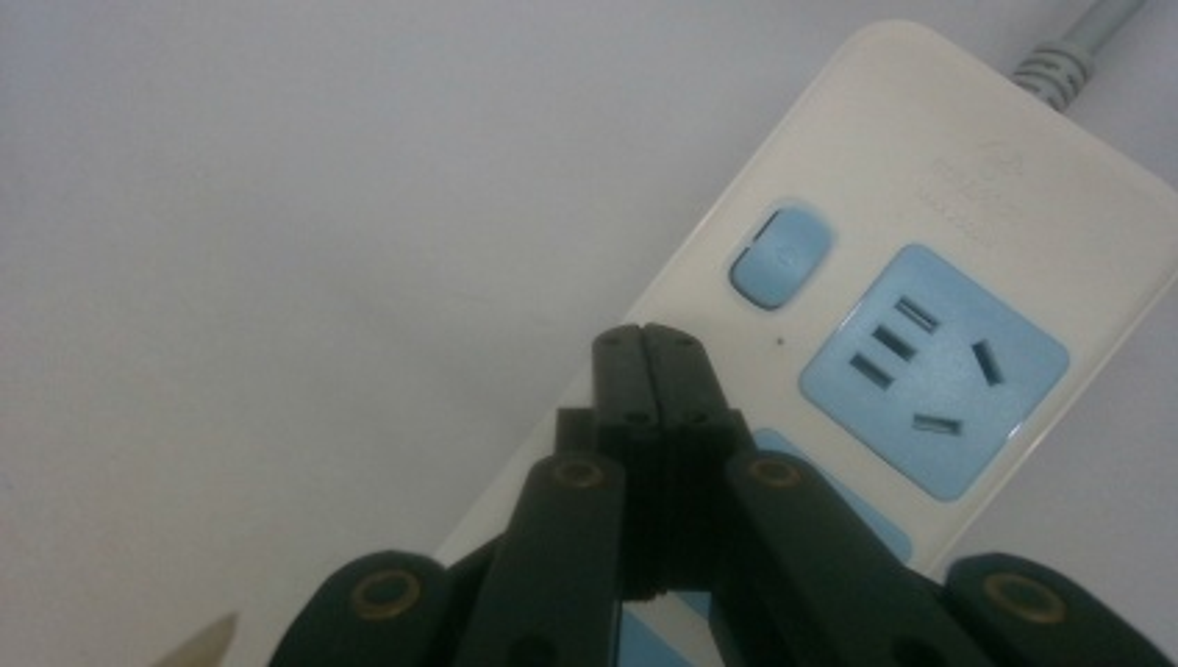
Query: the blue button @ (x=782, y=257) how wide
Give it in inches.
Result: 0.5 inches
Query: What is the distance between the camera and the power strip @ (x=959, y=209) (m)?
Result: 0.108 metres
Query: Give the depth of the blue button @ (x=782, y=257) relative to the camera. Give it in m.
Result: 0.111 metres
